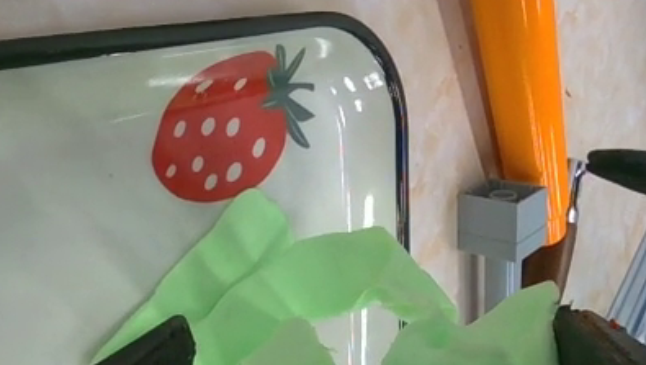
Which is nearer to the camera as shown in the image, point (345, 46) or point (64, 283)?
point (64, 283)

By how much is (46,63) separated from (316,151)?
0.099m

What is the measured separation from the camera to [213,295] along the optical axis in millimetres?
217

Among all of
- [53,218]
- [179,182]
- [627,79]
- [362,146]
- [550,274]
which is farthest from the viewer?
[627,79]

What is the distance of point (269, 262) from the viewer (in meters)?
0.229

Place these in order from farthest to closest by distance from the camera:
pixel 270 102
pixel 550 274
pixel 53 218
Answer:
pixel 550 274
pixel 270 102
pixel 53 218

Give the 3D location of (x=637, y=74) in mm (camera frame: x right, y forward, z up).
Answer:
(226, 496, 78)

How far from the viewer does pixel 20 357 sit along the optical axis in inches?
6.95

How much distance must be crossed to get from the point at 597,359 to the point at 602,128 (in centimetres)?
37.7

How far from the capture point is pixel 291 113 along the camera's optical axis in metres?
0.237

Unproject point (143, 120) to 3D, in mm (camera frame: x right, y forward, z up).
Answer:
(-47, 195, 16)

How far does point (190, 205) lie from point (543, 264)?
0.236 m

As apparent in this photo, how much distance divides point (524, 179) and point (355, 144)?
0.398 feet

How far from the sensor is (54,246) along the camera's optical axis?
7.09 inches

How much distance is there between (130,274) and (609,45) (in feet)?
1.195

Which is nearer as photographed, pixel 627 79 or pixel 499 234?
pixel 499 234

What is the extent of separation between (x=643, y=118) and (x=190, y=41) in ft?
1.413

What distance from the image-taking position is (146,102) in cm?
19.4

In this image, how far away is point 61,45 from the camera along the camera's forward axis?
167 millimetres

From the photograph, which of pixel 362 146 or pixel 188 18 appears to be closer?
pixel 188 18

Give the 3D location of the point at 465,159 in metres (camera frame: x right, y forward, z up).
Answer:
(0.068, 0.332, 0.011)

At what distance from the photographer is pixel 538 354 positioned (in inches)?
5.33

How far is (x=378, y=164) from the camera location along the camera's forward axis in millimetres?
263
